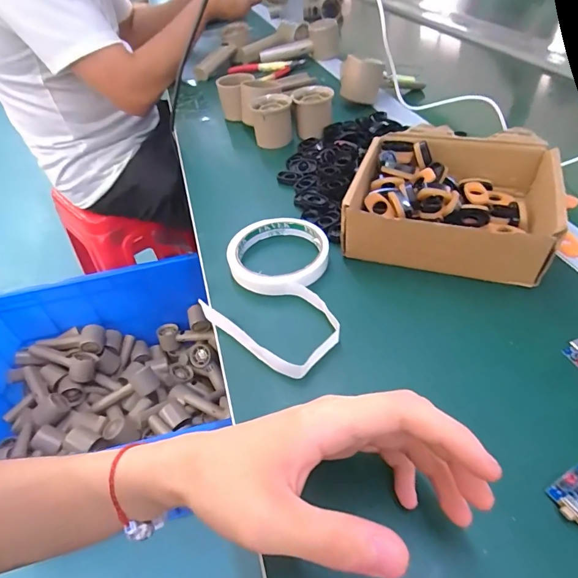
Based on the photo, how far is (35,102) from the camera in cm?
76.7

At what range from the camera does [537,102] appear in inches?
57.89

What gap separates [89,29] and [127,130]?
222mm

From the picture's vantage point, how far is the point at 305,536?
16.5cm

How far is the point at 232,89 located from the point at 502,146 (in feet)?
1.26

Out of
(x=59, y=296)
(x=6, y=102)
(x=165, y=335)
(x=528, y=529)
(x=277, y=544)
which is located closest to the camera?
(x=277, y=544)

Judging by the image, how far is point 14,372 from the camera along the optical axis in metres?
0.93

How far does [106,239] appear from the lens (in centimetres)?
98.4

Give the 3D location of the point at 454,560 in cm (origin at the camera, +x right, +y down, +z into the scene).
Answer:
(8.5, 13.9, 20.6)

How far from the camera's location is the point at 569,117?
1.48 meters

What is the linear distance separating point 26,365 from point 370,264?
915 mm

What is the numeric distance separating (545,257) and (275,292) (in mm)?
211

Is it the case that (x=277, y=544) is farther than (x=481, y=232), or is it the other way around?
(x=481, y=232)

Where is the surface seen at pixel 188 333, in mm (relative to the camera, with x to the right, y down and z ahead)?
(-268, 118, 1078)

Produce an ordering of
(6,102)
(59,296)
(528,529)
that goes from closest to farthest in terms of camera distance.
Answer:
(528,529)
(6,102)
(59,296)

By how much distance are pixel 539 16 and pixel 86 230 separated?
130.2 cm

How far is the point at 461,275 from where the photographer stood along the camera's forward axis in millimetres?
342

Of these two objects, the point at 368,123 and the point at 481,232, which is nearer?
the point at 481,232

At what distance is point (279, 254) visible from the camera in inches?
16.16

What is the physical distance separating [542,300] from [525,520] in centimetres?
17.0

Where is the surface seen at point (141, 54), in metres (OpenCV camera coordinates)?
(-0.263, -0.417, 0.723)

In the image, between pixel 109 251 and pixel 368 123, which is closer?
pixel 368 123

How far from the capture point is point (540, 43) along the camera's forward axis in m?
1.06
